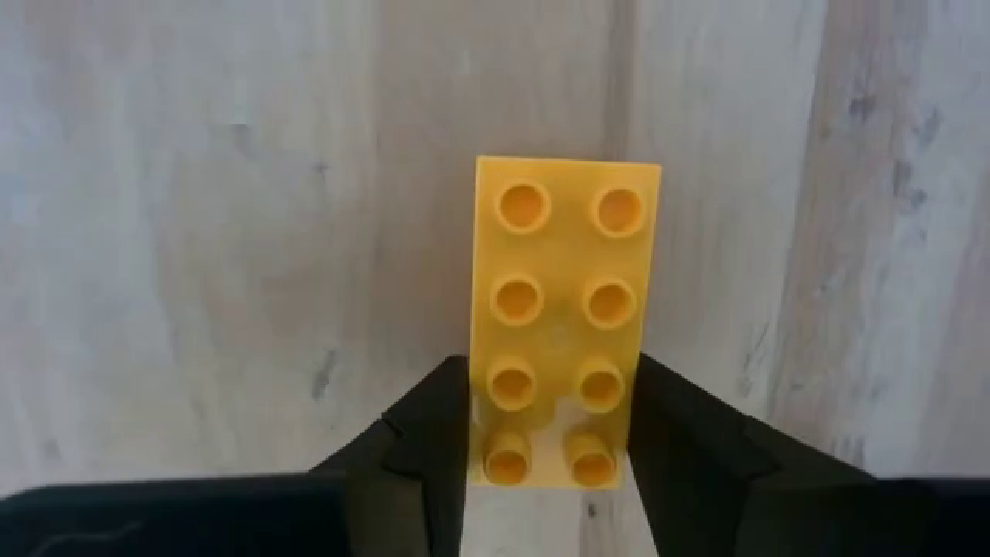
how wide is the yellow brick at 560,341, more than 2 cm? Answer yes or no.
yes
Could you estimate how far the yellow brick at 560,341 is from the camera, in cm?
That's 8.9 cm.
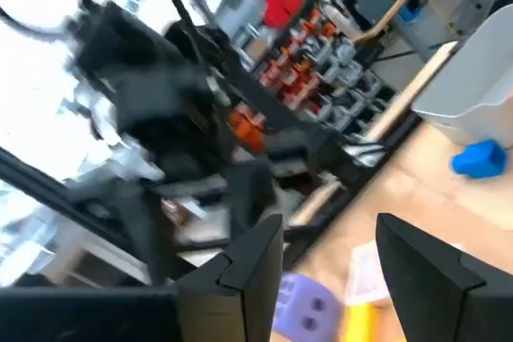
how wide is the blue brick at 479,159, more than 2.1 cm? Answer yes or no.
yes
Could you estimate how far the blue brick at 479,159 is from the camera, in cm?
That's 36.3 cm.
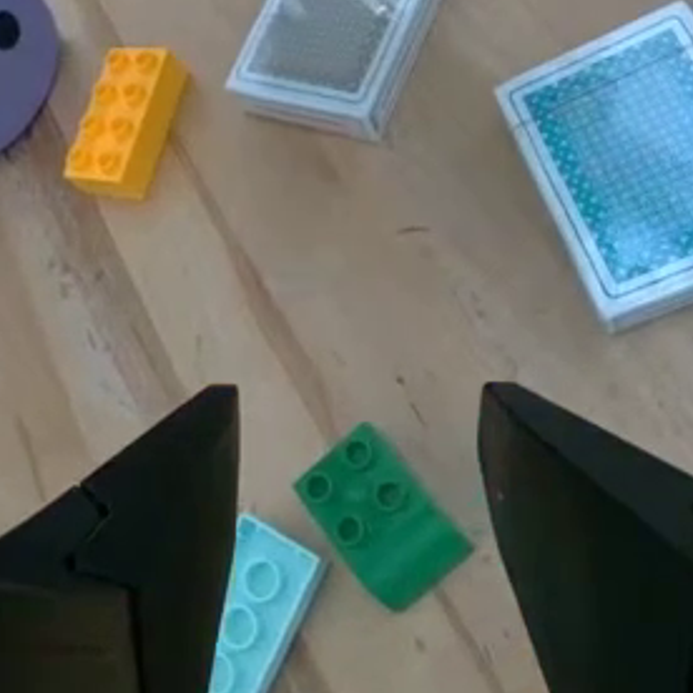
how wide is the green brick at 382,510, more than 6 cm? Answer yes or no.
no
Could you estimate how far the teal card at 666,159 is from the camera, in cm?
That's 24.6 cm.
